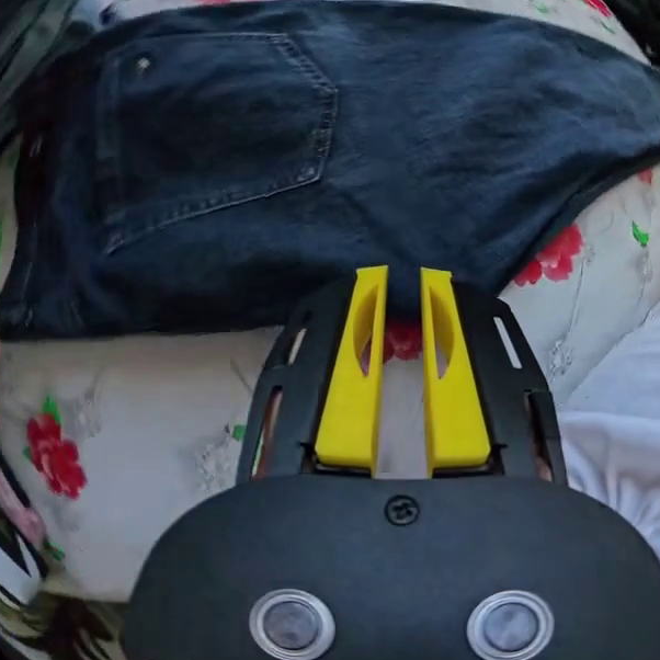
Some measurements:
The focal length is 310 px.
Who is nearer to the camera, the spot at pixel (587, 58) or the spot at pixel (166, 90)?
The spot at pixel (166, 90).

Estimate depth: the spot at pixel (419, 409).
Approx. 0.180 metres.

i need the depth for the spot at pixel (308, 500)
Approx. 0.056 metres.

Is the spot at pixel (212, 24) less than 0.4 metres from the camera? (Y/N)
Y.

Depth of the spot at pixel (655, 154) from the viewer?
Approx. 0.191 metres.

